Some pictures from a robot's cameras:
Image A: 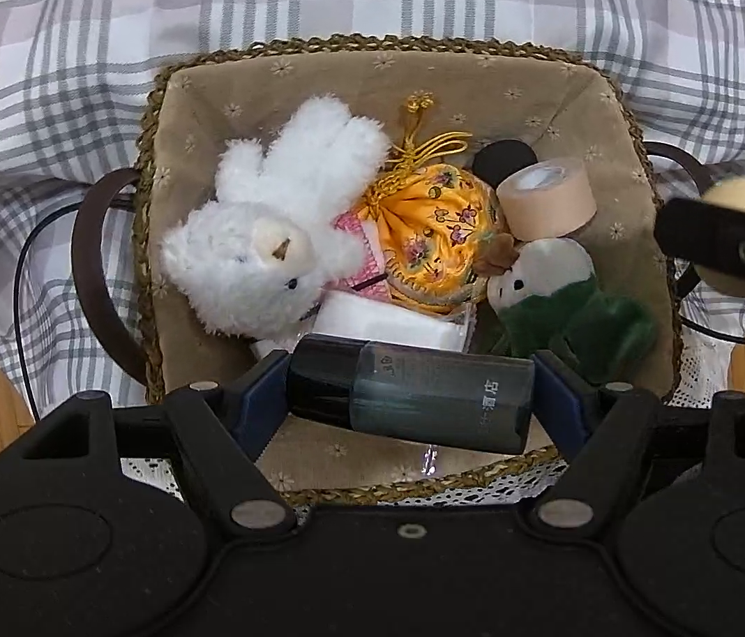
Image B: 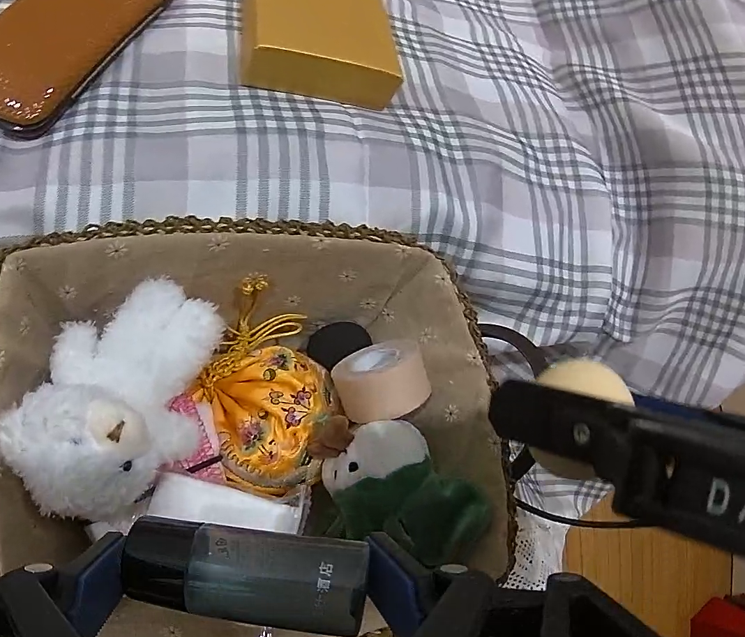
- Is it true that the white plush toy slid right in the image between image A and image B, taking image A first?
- no
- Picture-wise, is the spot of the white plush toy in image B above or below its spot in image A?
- below
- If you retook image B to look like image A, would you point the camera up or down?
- down
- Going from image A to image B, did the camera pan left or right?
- right
